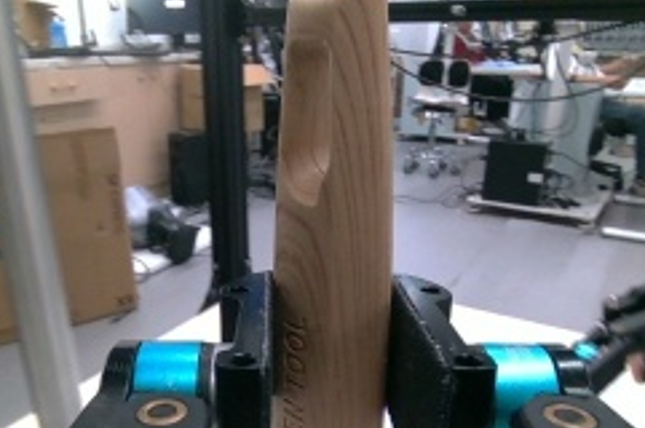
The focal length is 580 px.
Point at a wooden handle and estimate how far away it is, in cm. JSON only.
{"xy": [333, 167], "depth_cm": 8.5}
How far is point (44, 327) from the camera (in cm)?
20.3
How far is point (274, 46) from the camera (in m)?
3.543
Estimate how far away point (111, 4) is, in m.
3.469
